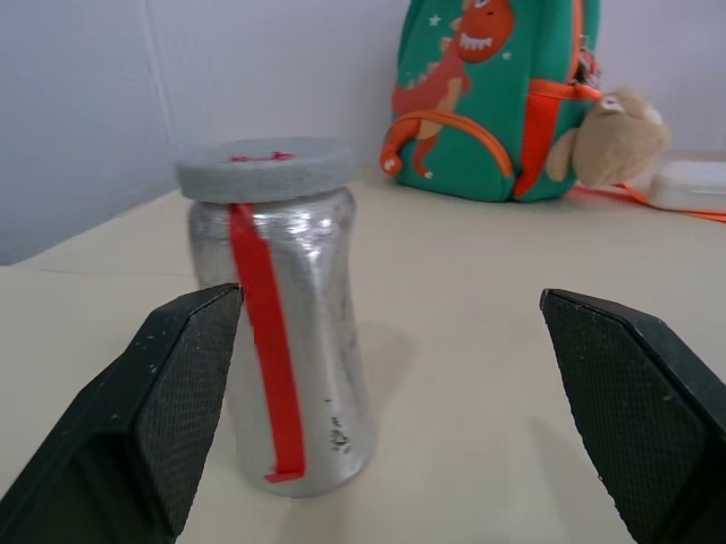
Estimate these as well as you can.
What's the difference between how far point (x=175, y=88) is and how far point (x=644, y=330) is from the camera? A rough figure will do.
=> about 67cm
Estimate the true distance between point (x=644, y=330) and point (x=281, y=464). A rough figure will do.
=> about 12cm
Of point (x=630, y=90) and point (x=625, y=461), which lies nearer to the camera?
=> point (x=625, y=461)
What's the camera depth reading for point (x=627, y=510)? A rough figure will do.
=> about 7cm
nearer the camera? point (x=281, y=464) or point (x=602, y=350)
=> point (x=602, y=350)
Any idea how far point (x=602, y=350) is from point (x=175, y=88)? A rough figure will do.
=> about 82cm
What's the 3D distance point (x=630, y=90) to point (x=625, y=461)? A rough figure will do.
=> about 42cm
